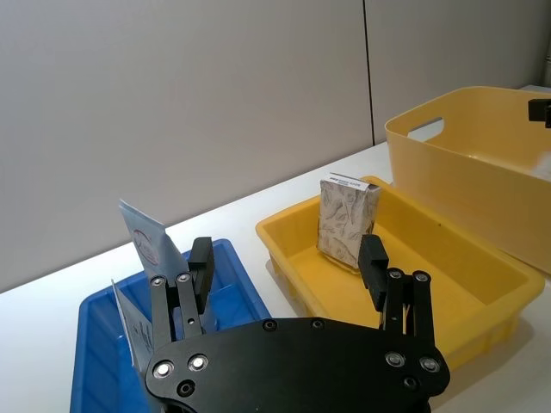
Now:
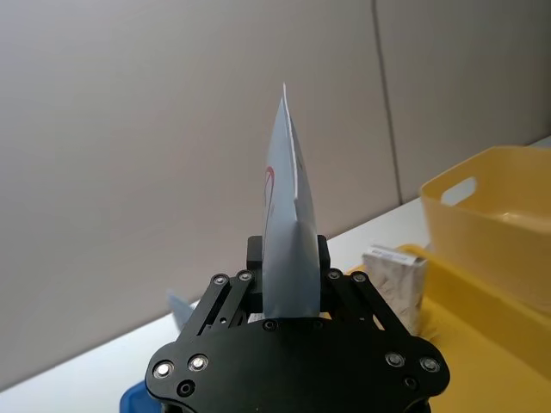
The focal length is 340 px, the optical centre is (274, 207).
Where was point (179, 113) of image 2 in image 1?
[142, 28]
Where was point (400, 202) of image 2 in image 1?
[373, 143]
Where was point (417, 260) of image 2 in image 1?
[371, 186]
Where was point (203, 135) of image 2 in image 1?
[169, 55]
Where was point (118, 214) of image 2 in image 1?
[80, 135]
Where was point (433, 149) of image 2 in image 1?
[410, 89]
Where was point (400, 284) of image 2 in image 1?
[353, 209]
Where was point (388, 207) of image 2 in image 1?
[360, 147]
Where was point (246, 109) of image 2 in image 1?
[215, 30]
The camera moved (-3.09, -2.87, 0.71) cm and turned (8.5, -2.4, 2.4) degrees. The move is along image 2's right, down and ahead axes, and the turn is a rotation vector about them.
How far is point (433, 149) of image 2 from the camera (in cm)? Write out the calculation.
Same point in image 1: (410, 89)
Lens distortion: small
Without the rotation = (410, 89) rotated by (-8.5, 2.4, -2.4) degrees = (417, 136)
Shift in x = 417 - 433 = -16 px
Pixels from centre = 417 - 274 = 143 px
Depth = (focal length * move right - pixels from centre * move ahead) / shift = (340 * (-3.09) - 143 * 0.71) / (-16) = (-1050.6 - 101.53) / (-16) = -1152.13 / (-16) = 72.0 cm
